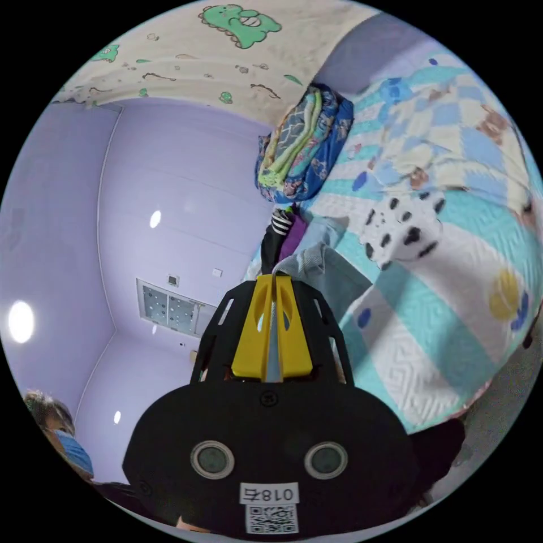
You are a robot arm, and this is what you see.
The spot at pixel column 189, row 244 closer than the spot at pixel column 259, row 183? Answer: no
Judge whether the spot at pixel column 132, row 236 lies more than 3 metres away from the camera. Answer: no
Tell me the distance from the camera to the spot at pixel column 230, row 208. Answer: 1.39 metres
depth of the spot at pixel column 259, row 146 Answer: 1.06 metres
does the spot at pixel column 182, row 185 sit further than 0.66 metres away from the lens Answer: yes
